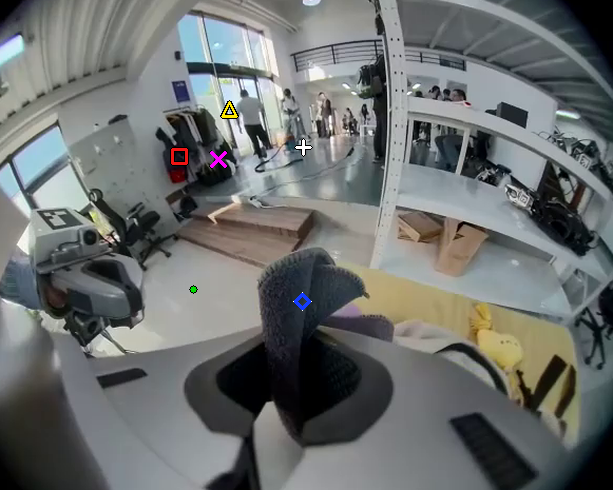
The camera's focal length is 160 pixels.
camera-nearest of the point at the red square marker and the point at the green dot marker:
the point at the green dot marker
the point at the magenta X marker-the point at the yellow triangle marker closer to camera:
the point at the magenta X marker
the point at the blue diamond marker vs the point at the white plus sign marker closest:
the point at the blue diamond marker
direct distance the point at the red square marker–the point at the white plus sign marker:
9.9 ft
